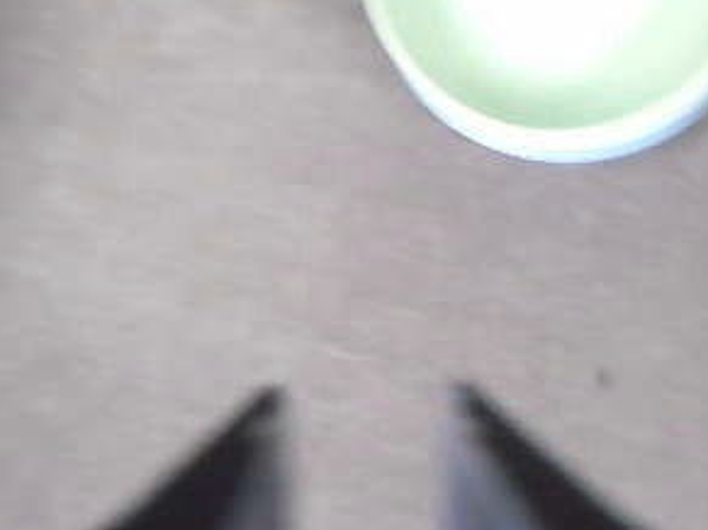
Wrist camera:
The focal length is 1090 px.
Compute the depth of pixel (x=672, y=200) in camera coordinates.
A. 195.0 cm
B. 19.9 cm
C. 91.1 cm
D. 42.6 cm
D. 42.6 cm
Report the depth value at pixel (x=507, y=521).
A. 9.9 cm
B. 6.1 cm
A. 9.9 cm
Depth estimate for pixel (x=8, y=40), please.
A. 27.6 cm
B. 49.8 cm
B. 49.8 cm
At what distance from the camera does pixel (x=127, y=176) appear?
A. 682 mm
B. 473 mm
B. 473 mm
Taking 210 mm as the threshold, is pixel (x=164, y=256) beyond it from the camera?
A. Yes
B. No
A. Yes
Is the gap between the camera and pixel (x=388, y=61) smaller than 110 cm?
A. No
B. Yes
B. Yes
